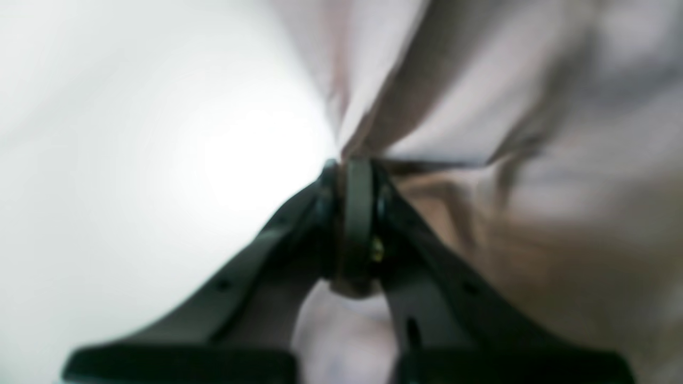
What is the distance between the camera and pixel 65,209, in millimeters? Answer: 212
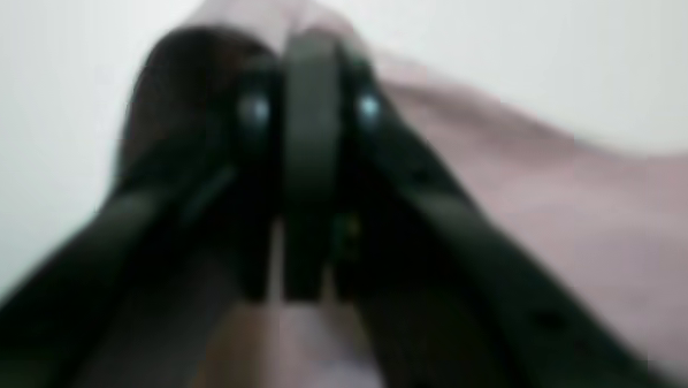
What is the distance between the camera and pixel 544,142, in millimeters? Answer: 228
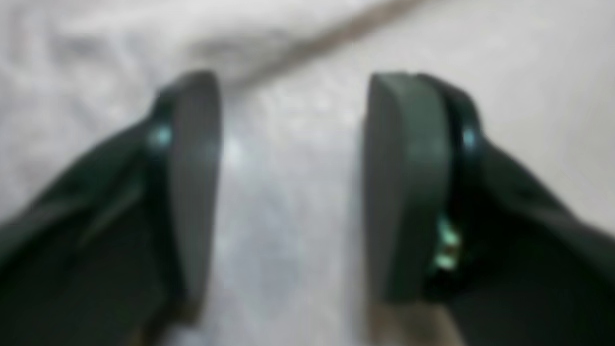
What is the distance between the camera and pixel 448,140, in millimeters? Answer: 86
